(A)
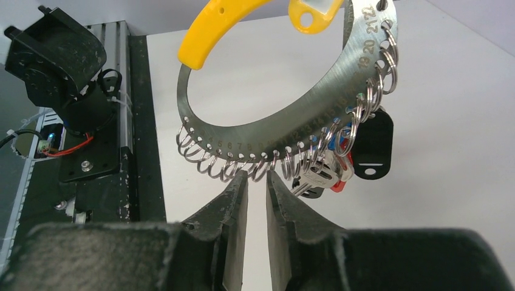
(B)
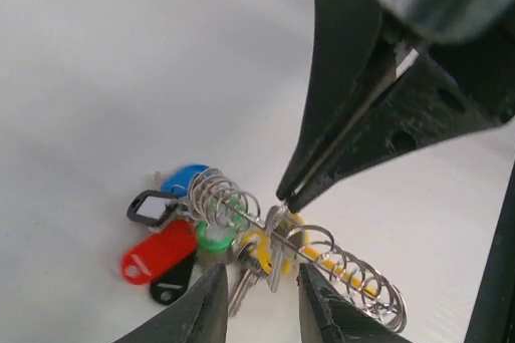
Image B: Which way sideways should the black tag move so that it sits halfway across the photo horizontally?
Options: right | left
right
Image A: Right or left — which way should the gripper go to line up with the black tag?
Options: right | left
right
